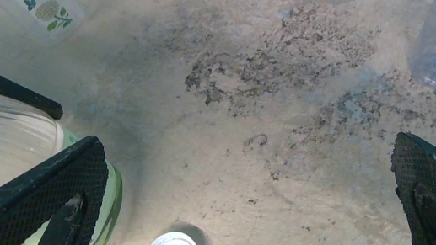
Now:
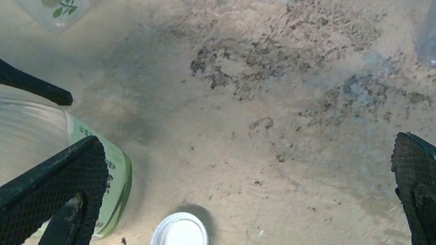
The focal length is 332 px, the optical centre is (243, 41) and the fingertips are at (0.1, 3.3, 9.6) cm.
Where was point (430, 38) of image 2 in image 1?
[423, 55]
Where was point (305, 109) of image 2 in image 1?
[300, 125]
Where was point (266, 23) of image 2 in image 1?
[261, 39]
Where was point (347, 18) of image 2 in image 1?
[342, 34]
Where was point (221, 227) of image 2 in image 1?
out of view
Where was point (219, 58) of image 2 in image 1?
[214, 73]
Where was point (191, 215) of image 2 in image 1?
[184, 235]
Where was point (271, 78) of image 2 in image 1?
[266, 94]
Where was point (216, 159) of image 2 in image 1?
[210, 176]
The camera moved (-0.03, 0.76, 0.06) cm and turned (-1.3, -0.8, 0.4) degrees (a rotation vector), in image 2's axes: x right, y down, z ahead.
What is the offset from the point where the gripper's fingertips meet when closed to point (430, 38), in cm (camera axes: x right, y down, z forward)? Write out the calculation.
In image 1: (423, 55)
Lens distortion: small
With the camera's turn undone = (423, 55) rotated by (1.3, 0.8, -0.4) degrees = (429, 46)
Shift in y = 46 − 38 = 8 px, too small to triangulate
Depth by eye ≈ 27.2 cm
Right of the camera ≈ 15.5 cm
Down from the camera ≈ -0.2 cm
From the fingertips = (right, down, depth) − fingertips = (15.5, -0.2, 27.2) − (0.1, 3.3, 9.6) = (15.4, -3.5, 17.6) cm
Between the fingers? no
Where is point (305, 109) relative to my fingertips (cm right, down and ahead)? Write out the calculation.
In image 1: (300, 125)
Lens distortion: small
With the camera's turn undone = (300, 125) rotated by (1.3, 0.8, -0.4) degrees = (305, 117)
Shift in y = 117 − 109 = 8 px, too small to triangulate
Depth by eye ≈ 28.7 cm
Right of the camera = (x − centre x) × depth ÷ focal length = (305 − 243) × 28.7 ÷ 332 = 5.4 cm
Down from the camera = (y − centre y) × depth ÷ focal length = (109 − 41) × 28.7 ÷ 332 = 5.9 cm
From the fingertips = (right, down, depth) − fingertips = (5.4, 5.9, 28.7) − (0.1, 3.3, 9.6) = (5.3, 2.6, 19.1) cm
Between the fingers? no
